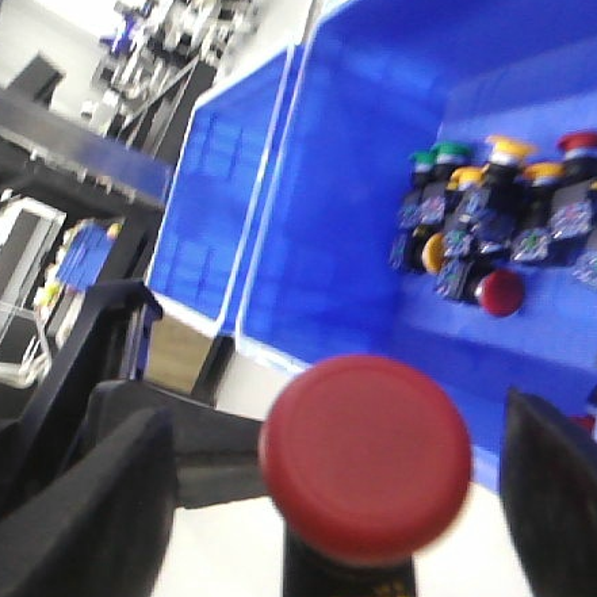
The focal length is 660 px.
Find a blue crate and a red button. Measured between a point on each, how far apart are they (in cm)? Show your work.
Blue crate: pixel (206, 242), depth: about 103.6 cm
Red button: pixel (364, 447), depth: about 11.6 cm
Difference across the image: about 20.2 cm
Depth difference = 103.6 - 11.6 = 92.0 cm
Total distance = sqrt(difference across the image^2 + depth difference^2) = sqrt(20.2^2 + 92.0^2) = 94.2 cm
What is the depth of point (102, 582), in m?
0.085
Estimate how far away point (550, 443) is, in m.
0.095
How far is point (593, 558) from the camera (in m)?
0.082
